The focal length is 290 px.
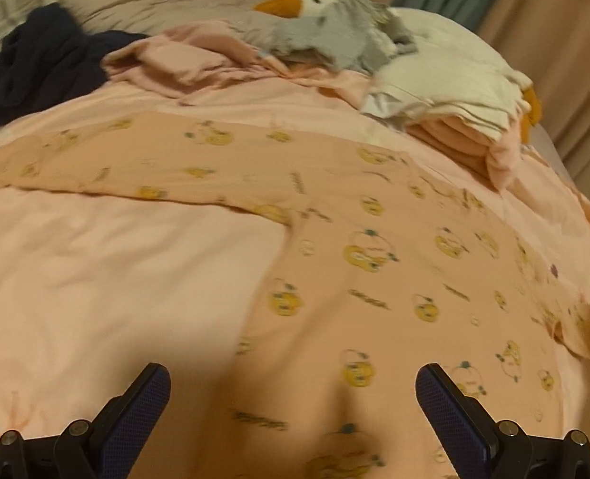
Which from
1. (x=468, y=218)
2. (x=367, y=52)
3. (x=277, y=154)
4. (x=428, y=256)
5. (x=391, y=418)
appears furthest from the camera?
(x=367, y=52)

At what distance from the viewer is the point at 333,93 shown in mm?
435

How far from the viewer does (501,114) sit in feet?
1.114

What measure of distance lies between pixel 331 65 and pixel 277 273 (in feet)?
1.246

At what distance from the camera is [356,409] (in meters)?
0.150

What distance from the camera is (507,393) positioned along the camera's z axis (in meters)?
0.181

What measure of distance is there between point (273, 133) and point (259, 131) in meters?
0.016

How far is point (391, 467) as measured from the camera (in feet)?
0.422

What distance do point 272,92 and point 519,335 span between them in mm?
441

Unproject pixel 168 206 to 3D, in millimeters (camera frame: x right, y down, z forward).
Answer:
(-98, -28, 214)

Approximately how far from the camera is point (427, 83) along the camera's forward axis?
37.8cm

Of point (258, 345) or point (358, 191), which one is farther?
point (358, 191)

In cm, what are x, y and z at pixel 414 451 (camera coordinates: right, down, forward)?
(7.7, 13.0, 13.8)

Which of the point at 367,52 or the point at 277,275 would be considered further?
the point at 367,52

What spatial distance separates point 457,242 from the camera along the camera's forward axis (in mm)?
292

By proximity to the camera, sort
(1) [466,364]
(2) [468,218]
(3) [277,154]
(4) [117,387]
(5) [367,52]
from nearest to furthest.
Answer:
1. (4) [117,387]
2. (1) [466,364]
3. (3) [277,154]
4. (2) [468,218]
5. (5) [367,52]

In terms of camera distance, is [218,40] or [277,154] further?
[218,40]

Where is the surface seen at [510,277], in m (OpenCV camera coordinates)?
(0.265, 0.036, 0.287)

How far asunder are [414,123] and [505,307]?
0.322m

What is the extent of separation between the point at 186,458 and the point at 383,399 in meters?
0.123

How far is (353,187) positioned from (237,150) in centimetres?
12.0

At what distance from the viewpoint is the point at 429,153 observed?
16.11 inches

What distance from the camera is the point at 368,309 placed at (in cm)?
20.0
